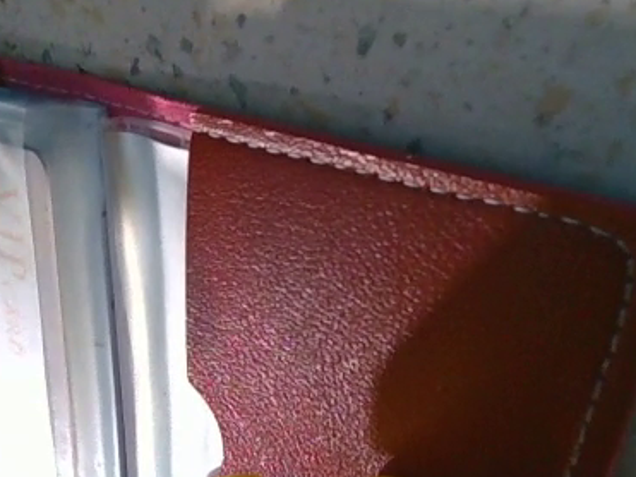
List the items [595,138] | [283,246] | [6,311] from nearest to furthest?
[595,138]
[283,246]
[6,311]

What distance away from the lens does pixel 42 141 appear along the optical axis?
0.094m

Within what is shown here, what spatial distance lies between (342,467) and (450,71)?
0.055 m

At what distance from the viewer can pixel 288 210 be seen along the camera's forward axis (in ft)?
0.278

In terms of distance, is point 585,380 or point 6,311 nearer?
point 585,380

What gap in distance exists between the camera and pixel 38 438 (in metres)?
0.117

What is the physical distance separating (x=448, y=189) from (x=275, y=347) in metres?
0.035

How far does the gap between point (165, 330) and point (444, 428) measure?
0.149ft

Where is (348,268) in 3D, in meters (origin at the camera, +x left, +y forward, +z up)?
(-0.004, 0.083, -0.004)

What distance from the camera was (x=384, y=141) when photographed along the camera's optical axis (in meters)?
0.079

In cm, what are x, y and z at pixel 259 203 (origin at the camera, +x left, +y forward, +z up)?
(0.8, 8.7, 0.4)

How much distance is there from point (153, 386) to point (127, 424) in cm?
1.2

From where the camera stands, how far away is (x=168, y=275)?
99 mm

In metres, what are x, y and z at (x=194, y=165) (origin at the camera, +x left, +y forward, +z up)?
(0.017, 0.090, 0.010)

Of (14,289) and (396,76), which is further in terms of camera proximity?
(14,289)

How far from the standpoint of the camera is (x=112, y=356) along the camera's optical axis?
10.9 centimetres

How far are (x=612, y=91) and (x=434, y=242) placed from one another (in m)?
0.024

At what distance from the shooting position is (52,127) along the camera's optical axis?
0.309ft

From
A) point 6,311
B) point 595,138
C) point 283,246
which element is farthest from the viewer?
point 6,311

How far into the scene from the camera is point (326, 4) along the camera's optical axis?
0.255 feet

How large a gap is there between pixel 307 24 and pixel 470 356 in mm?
43

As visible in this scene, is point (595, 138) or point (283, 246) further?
point (283, 246)

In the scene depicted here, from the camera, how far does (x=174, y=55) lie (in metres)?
0.092
